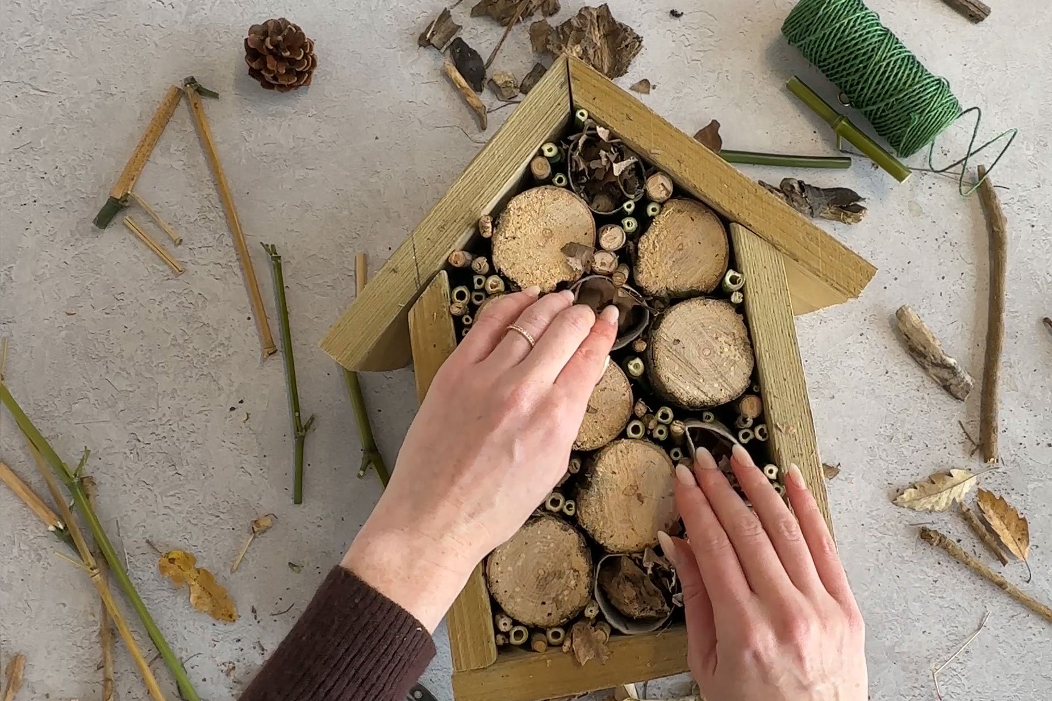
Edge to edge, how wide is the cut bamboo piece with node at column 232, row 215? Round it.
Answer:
~1 centimeter
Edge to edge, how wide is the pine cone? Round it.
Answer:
~4 centimeters
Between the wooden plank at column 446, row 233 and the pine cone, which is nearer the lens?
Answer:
the wooden plank
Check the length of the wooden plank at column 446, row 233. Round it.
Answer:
~19 centimeters
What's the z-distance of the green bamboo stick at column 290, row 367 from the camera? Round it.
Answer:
~64 centimeters
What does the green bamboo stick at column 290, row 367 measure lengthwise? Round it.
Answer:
~16 centimeters
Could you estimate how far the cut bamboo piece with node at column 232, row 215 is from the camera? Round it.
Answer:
~65 centimeters
